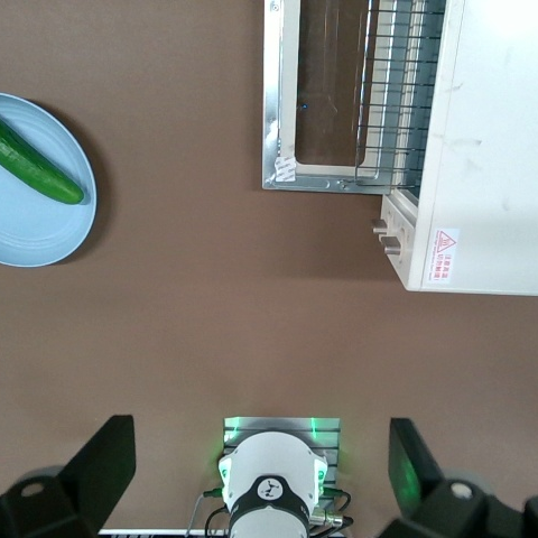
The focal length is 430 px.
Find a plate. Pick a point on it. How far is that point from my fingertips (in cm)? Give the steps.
Where the fingertips would meet: at (270, 418), depth ≈ 15.5 cm
Plate: at (12, 224), depth ≈ 59.2 cm
Ahead = object depth - fingertip depth = 59.2 - 15.5 = 43.7 cm
Right of the fingertips ≈ -38.4 cm
Down from the fingertips ≈ -11.5 cm
Total distance = √(ahead² + right² + down²) = √(43.7² + (-38.4)² + (-11.5)²) = 59.3 cm
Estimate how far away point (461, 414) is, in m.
0.73
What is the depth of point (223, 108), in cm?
55.0
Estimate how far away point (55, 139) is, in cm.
55.1
